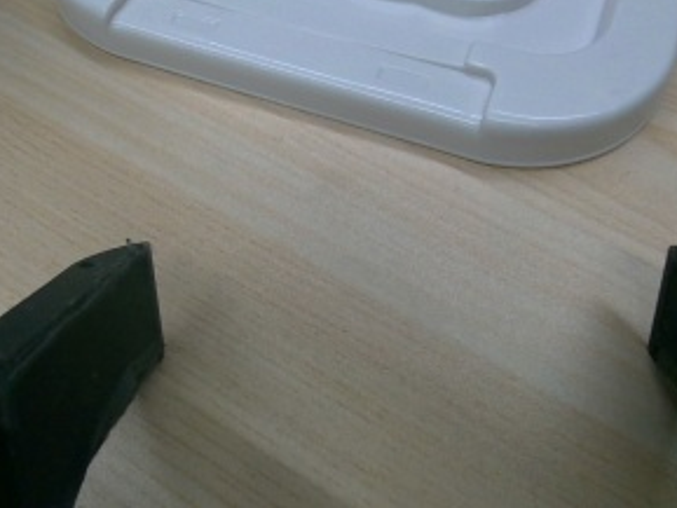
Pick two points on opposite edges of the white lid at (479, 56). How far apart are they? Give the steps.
Real span: about 13.4 cm
Edges: (118, 56), (675, 56)
Span in the image = 675 - 118 = 557 px
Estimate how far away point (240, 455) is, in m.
0.088
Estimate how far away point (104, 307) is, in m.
0.066
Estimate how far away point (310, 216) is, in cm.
11.0
